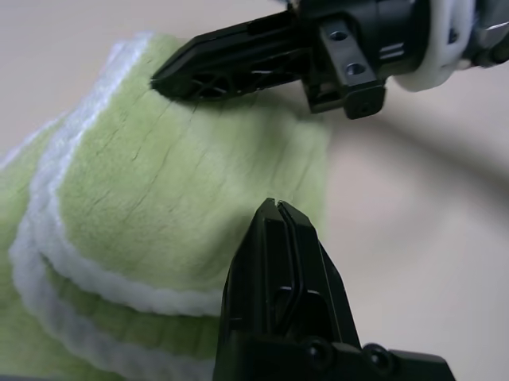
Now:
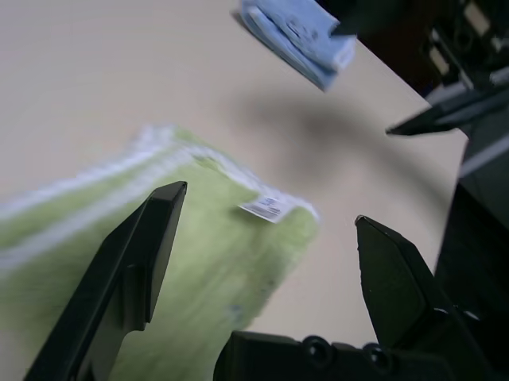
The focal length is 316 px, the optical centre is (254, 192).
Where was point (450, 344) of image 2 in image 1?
on the gripper
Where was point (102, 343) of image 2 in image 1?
on the gripper
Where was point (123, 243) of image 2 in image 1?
on the gripper
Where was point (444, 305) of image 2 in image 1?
on the gripper
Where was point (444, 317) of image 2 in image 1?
on the gripper
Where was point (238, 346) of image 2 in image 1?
on the gripper
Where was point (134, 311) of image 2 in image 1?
on the gripper
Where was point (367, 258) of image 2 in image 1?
on the gripper
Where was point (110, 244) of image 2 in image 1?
on the gripper
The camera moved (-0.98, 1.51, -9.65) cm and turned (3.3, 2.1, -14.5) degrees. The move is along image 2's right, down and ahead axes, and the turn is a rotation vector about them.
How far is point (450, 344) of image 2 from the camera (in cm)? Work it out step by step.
Same point in image 1: it moves with the camera, so can't triangulate
Estimated depth ≈ 7.5 cm
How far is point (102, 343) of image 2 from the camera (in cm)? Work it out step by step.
Same point in image 1: it moves with the camera, so can't triangulate
Estimated depth ≈ 6.5 cm
